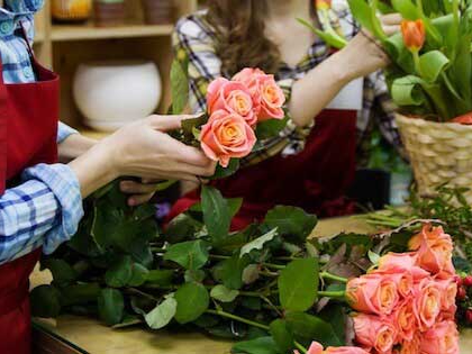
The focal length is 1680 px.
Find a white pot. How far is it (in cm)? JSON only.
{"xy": [116, 92], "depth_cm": 379.4}
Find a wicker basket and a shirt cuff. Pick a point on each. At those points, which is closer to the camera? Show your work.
Wicker basket: pixel (470, 156), depth ≈ 257.7 cm
Shirt cuff: pixel (63, 198), depth ≈ 211.0 cm
Comparison: 211.0 < 257.7
Closer: shirt cuff
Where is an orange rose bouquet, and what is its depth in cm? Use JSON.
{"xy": [233, 117], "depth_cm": 213.1}
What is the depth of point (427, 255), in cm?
210.8
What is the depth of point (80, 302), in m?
2.277
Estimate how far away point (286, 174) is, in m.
3.014
